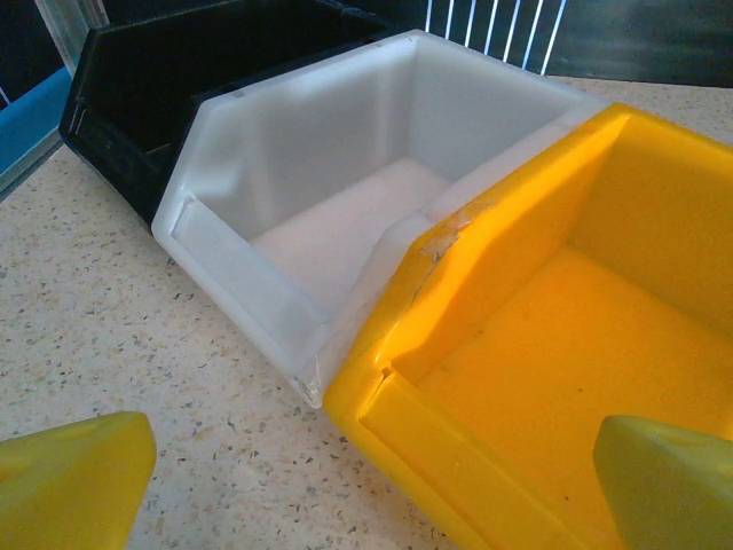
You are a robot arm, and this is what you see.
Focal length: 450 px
**I'd like the distance from the camera to the yellow bin located at (481, 229). I need it in cm. Format: JSON**
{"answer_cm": 14.5}

**What's the depth to point (640, 463)? I need it in cm. Format: JSON**
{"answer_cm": 7.8}

**What's the camera's distance to point (30, 198)? I need it in cm. Format: JSON**
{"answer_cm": 27.5}

